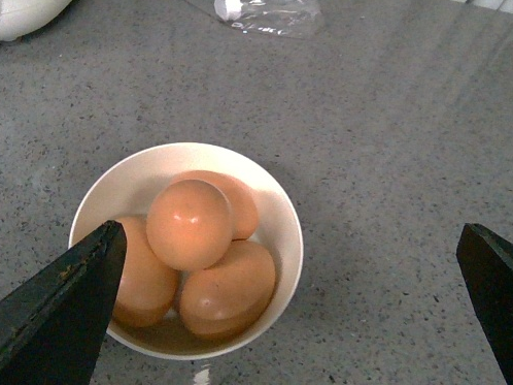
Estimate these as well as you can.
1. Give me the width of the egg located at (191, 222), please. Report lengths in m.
0.039 metres
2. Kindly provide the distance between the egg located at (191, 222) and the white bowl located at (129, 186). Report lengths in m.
0.069 metres
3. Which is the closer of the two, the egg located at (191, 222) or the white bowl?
the egg
